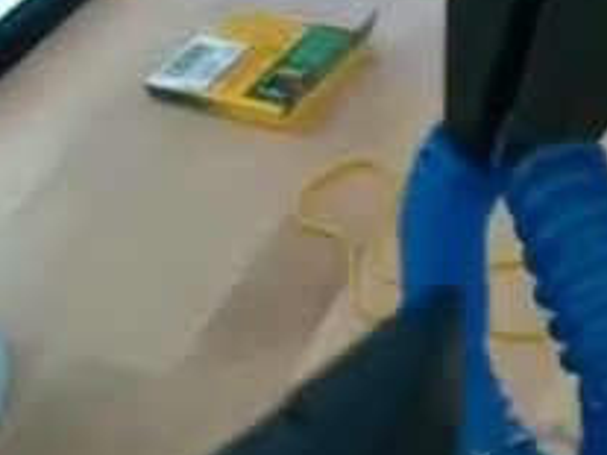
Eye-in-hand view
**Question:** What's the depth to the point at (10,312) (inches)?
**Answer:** 17.2 in.

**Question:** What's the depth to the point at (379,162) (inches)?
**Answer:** 16.8 in.

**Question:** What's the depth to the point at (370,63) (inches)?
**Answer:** 19.2 in.

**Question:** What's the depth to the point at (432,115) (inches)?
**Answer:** 17.3 in.

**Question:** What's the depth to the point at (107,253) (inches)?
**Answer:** 17.5 in.

